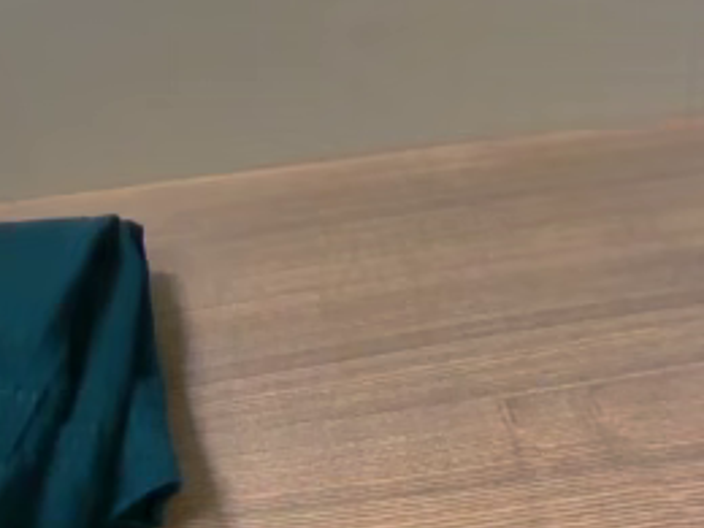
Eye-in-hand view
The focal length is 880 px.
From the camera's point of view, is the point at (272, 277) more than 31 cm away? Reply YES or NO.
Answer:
YES.
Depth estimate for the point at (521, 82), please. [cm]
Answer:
61.5 cm.
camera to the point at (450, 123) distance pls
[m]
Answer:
0.626 m.
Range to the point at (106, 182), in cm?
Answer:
62.9 cm.
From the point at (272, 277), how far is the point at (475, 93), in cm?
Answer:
21.9 cm.
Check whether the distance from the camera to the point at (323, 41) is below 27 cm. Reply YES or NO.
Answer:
NO.
